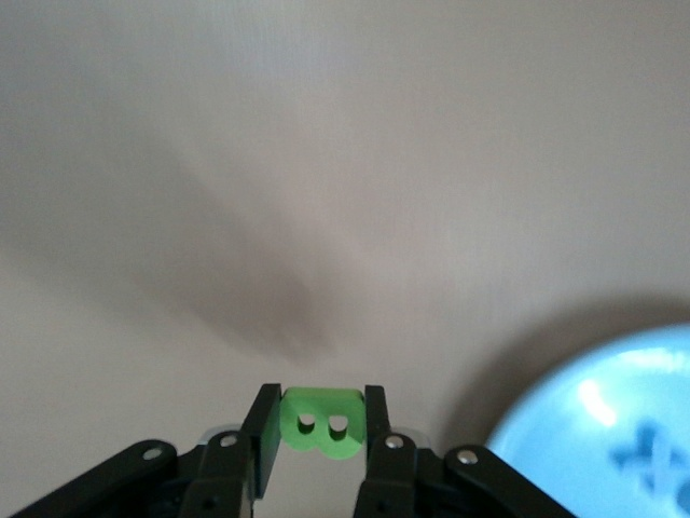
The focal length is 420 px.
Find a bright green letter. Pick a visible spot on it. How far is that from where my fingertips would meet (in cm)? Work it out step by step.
Where the fingertips would meet: pixel (322, 421), depth ~ 16.4 cm
Bright green letter: pixel (320, 425), depth ~ 14.5 cm
Ahead = object depth - fingertip depth = 14.5 - 16.4 = -1.9 cm
Right of the fingertips ~ 0.1 cm
Down from the fingertips ~ -0.6 cm
Straight-line distance = sqrt(ahead**2 + right**2 + down**2) = sqrt((-1.9)**2 + 0.1**2 + (-0.6)**2) = 2.0 cm
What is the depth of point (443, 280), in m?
0.200
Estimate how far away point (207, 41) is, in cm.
17.6
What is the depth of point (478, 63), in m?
0.180
